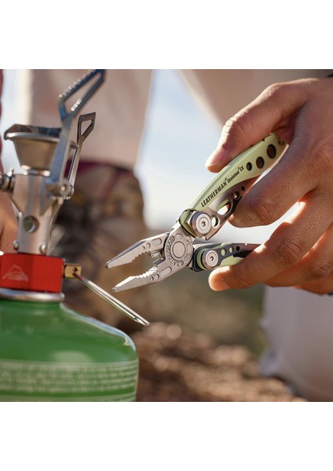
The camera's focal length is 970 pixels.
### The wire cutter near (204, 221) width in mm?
42

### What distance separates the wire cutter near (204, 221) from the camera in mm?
539

